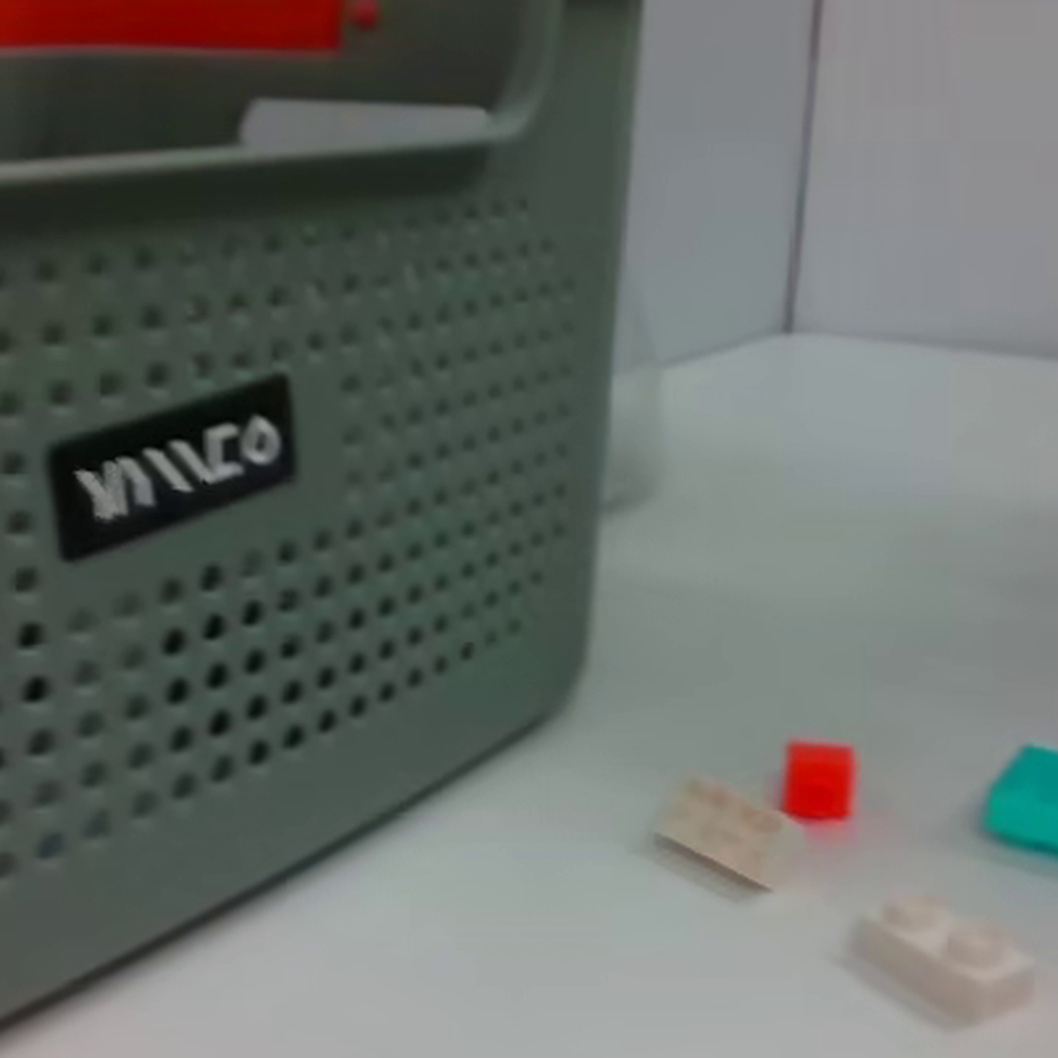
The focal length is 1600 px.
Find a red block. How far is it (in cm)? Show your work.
Location: (819, 769)
Edges: (818, 743), (818, 819)
Span in the image = 819 - 743 = 76 px
Real span ≈ 1.8 cm
Depth = focal length · real span / span in the image = 1600 · 1.8 / 76 = 37.9 cm
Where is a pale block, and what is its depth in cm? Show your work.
Location: (722, 827)
Edges: (676, 803), (793, 862)
Span in the image = √((793 - 676)² + (862 - 803)²) = 131 px
Real span ≈ 3.0 cm
Depth = focal length · real span / span in the image = 1600 · 3.0 / 131 = 36.6 cm
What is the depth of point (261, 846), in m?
0.339
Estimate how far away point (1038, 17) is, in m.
0.851
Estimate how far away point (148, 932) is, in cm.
32.0
